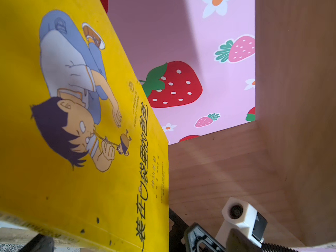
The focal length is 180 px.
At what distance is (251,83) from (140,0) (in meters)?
0.379

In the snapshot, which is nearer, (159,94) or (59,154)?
(59,154)

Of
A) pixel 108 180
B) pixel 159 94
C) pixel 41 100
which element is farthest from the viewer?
pixel 159 94

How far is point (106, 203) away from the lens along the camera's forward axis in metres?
0.103

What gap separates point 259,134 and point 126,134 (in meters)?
0.298

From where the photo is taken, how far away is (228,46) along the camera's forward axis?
42.6 cm

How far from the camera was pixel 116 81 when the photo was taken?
150 mm

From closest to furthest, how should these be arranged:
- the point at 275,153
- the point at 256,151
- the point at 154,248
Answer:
the point at 154,248 < the point at 275,153 < the point at 256,151

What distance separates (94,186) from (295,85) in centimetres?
17.9

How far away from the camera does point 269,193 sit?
1.021 feet

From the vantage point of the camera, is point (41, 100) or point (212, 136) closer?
point (41, 100)

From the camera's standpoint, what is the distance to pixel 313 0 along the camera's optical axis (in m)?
0.122

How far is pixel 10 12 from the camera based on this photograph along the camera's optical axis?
0.070m

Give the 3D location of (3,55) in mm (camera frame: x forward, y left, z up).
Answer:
(63, 66, 27)

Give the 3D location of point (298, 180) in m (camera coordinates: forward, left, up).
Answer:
(0.227, -0.148, -0.060)

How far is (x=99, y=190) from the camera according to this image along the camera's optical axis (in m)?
0.099

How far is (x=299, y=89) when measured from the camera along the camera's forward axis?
16.6 centimetres

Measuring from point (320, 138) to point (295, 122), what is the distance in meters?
0.041

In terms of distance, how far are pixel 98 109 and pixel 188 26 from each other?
31.8 cm

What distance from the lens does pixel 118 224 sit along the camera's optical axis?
0.110 metres

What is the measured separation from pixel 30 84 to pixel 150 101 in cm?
46.7

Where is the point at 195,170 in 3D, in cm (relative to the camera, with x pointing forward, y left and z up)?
(38.0, -5.3, -8.8)
